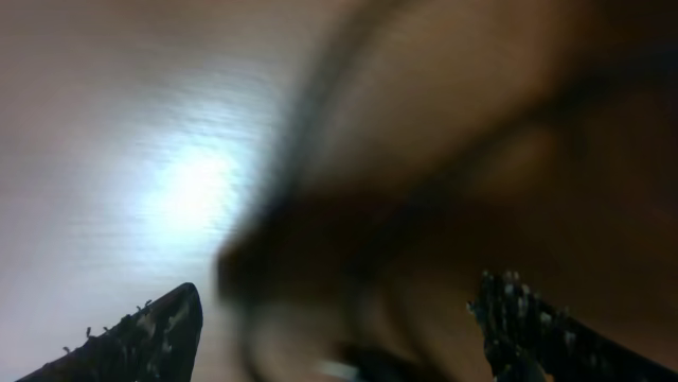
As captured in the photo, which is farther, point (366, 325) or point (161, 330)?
point (366, 325)

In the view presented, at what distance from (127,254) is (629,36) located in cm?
13.0

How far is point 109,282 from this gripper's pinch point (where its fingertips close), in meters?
0.067

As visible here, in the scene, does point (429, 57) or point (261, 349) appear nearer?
point (429, 57)

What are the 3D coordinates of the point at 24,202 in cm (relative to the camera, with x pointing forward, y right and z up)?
(9.5, -8.7, -0.4)

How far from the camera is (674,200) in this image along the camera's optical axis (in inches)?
2.98

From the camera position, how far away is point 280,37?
0.074m

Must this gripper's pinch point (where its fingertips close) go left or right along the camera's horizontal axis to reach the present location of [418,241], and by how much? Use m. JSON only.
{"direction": "right", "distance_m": 0.021}

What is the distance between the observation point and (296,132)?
0.080m

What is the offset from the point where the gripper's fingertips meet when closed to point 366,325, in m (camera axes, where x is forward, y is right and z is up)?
(0.000, 0.009, -0.003)

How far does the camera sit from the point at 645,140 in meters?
0.073

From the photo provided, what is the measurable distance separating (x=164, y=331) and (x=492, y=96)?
0.086m

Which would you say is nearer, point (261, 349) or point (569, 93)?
point (569, 93)

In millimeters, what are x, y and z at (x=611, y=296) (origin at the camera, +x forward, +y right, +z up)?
(84, 68, -27)

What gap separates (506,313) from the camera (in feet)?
0.257

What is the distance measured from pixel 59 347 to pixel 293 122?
10.9 cm

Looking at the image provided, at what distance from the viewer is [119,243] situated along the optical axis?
0.096 m

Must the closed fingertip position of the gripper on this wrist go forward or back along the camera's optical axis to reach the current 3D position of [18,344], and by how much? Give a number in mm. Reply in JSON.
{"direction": "forward", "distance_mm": 18}

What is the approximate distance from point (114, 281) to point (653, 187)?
0.140 metres

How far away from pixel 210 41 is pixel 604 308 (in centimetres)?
11.5

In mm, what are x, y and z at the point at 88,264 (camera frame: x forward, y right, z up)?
(99, -72, -22)

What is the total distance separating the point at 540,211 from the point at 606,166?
16 mm

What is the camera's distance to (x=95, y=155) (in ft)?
0.289

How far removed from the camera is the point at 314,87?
7.7cm

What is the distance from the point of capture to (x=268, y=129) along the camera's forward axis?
81mm
